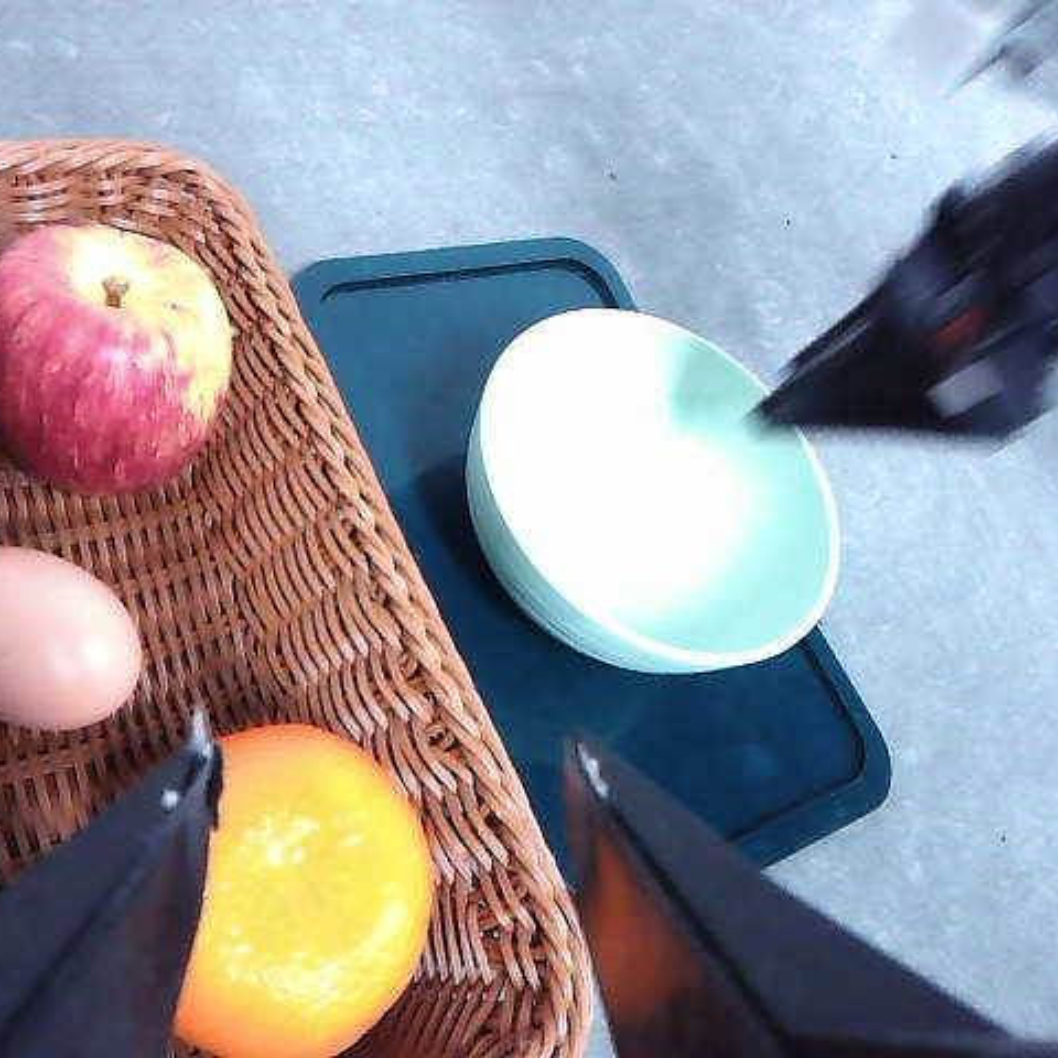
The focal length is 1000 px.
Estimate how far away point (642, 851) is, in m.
0.10
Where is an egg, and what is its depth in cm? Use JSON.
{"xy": [23, 629], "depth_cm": 25.3}
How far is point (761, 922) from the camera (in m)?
0.08
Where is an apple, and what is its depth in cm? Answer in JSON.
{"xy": [104, 329], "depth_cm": 26.6}
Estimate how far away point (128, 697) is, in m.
0.29
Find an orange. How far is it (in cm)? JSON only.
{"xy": [316, 913], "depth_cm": 22.7}
